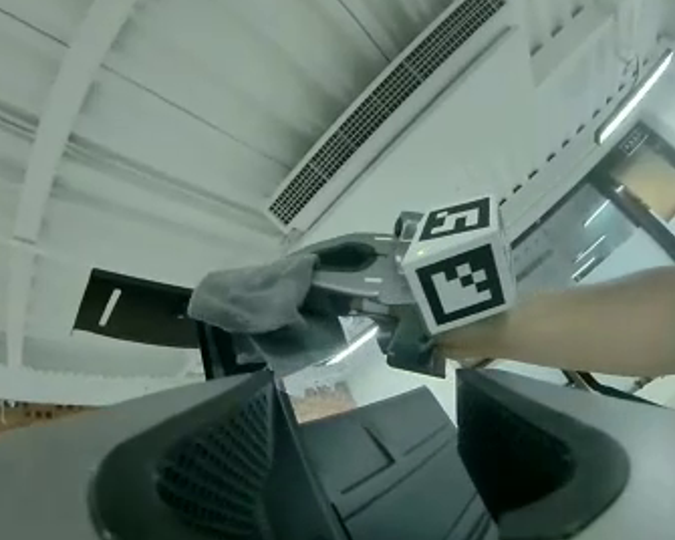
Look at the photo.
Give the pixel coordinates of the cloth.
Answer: 264,293
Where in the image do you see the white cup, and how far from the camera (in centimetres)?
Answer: There isn't a white cup in this view.
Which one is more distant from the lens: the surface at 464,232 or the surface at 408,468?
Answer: The surface at 408,468
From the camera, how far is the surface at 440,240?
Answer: About 19.1 centimetres
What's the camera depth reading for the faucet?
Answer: The camera can't see the faucet from here.
